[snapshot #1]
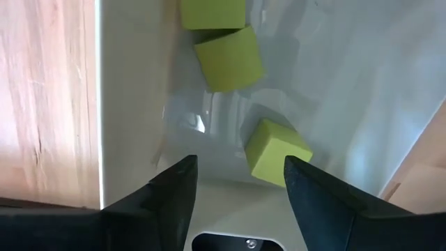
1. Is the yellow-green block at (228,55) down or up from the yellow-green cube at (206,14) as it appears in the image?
down
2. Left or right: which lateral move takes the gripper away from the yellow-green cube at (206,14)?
right
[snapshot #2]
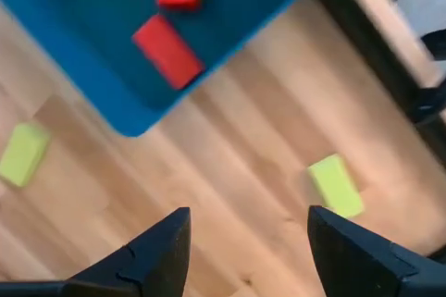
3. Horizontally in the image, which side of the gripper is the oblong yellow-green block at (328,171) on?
right
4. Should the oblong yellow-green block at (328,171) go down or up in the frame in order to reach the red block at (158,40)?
up
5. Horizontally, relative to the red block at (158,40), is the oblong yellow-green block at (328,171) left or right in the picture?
right
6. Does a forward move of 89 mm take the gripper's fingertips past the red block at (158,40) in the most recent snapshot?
no
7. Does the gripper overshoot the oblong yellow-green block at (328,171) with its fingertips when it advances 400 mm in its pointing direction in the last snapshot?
yes
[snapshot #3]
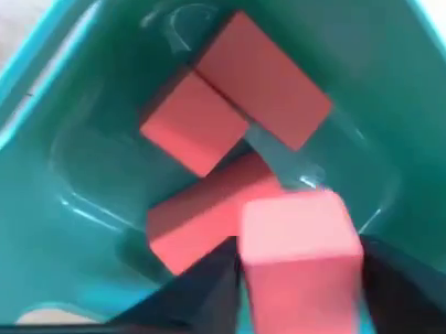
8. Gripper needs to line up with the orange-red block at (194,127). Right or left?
left
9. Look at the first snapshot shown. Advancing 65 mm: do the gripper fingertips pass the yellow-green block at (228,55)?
yes
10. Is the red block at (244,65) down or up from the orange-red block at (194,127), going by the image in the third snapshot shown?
up
